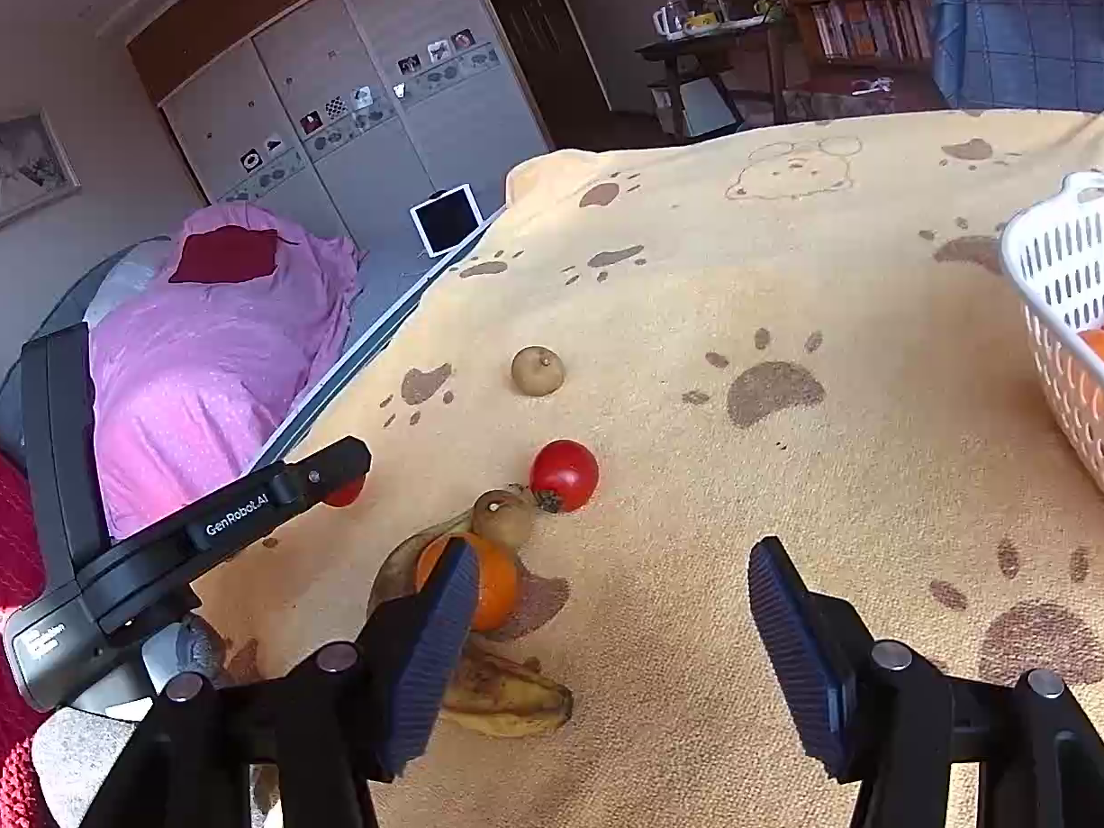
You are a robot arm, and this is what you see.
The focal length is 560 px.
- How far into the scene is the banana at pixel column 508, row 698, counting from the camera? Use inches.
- 6.1 inches
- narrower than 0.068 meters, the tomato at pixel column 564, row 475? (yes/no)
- yes
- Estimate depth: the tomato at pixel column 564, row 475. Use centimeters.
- 22.1 centimeters
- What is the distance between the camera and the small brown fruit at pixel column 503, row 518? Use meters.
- 0.213 meters
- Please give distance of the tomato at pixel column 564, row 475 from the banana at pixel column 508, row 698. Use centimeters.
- 9.3 centimeters
